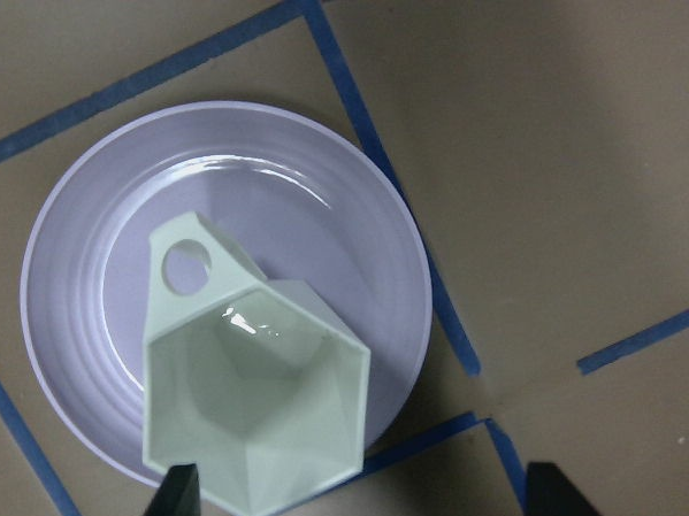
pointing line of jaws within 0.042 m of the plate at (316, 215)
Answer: No
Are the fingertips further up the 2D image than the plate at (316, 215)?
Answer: No
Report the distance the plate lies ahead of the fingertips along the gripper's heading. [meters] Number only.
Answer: 0.123
